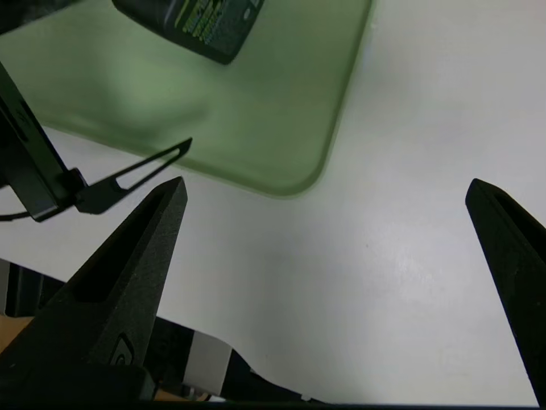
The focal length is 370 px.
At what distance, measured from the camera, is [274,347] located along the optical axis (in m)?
0.321

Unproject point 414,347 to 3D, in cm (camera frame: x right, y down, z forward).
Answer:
(11.6, 11.6, 29.3)

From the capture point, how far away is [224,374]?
0.453 m

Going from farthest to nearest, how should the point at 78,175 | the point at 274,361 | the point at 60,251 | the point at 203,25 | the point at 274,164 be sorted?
the point at 60,251, the point at 274,361, the point at 274,164, the point at 78,175, the point at 203,25

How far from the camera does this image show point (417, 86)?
25.5 centimetres

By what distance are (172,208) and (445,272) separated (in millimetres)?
238

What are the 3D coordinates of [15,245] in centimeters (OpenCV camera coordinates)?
(-24.3, 3.8, 35.9)

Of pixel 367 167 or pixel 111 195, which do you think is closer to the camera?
pixel 111 195

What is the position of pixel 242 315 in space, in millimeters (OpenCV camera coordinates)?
(-26, 96, 322)

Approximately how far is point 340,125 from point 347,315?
0.501 ft

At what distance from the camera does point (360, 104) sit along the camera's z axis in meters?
0.266

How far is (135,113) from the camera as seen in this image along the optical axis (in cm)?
30.3

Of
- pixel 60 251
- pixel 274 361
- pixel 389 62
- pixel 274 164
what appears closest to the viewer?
pixel 389 62

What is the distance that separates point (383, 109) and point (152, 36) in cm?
18.4

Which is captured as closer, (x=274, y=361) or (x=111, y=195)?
(x=111, y=195)

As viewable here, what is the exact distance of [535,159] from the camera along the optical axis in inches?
9.72

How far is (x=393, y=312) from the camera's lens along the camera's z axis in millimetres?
291

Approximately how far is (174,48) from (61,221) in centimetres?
18.6

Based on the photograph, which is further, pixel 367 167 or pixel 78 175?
pixel 367 167

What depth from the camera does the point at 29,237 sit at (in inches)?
13.92

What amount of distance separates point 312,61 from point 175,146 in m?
0.126

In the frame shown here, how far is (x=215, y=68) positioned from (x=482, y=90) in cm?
19.2

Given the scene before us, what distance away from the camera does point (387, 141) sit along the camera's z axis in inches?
10.50
